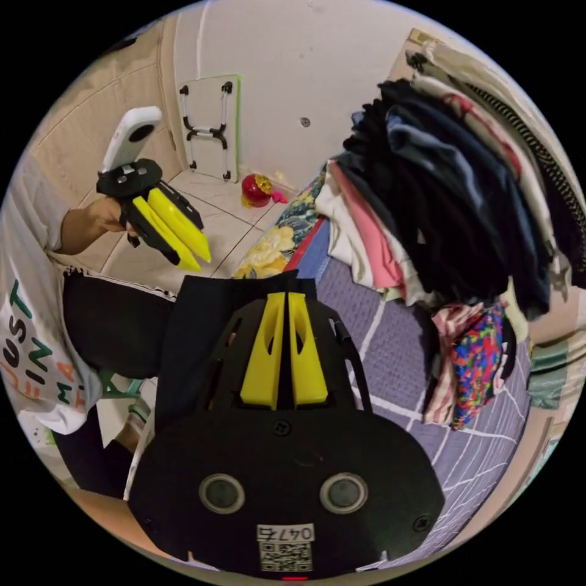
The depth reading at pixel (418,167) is 0.186 m.
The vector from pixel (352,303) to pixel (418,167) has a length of 0.274 m.
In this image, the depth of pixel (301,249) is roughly 0.333 m.
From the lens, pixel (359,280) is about 0.315 m away.
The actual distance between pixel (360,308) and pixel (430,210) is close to 0.215 m.
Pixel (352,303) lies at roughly 0.320 m from the camera.
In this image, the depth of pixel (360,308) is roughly 0.320 m.
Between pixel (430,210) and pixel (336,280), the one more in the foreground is pixel (430,210).
